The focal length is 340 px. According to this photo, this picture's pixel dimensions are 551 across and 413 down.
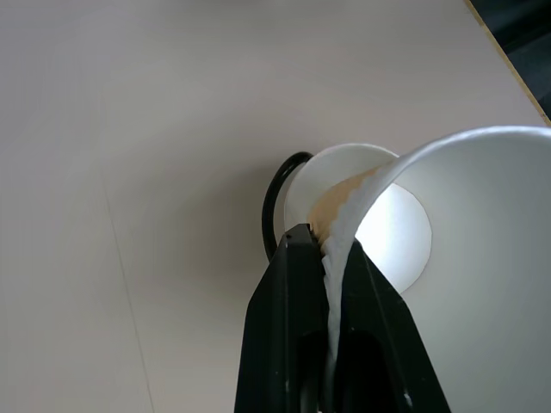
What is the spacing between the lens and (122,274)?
355 mm

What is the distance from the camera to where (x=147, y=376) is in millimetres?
331

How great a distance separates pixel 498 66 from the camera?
10.85 inches

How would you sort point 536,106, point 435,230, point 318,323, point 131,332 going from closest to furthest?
1. point 318,323
2. point 435,230
3. point 536,106
4. point 131,332

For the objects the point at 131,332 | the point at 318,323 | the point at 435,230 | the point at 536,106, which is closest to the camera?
the point at 318,323

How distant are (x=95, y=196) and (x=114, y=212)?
3.3 centimetres

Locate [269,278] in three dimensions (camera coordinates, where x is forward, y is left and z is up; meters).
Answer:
(0.067, 0.001, -0.014)

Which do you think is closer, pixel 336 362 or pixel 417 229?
pixel 336 362

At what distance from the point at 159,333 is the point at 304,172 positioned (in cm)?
24.9

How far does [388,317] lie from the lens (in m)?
0.06

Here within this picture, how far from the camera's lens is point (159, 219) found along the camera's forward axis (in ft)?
1.15

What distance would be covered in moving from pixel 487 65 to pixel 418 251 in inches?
8.58

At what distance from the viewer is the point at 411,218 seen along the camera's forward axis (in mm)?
150

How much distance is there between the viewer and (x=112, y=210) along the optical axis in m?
0.37

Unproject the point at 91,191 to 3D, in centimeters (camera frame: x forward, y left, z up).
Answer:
(38.3, 20.8, 1.8)

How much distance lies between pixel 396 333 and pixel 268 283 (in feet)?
0.08

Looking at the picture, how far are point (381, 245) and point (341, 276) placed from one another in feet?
0.32

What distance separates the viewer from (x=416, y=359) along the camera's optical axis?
0.06m

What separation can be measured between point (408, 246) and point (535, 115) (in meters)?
0.20

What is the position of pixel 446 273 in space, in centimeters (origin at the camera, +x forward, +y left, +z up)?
(13.8, -7.0, -2.7)

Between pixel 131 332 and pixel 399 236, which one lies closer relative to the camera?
pixel 399 236

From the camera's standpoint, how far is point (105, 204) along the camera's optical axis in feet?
1.23
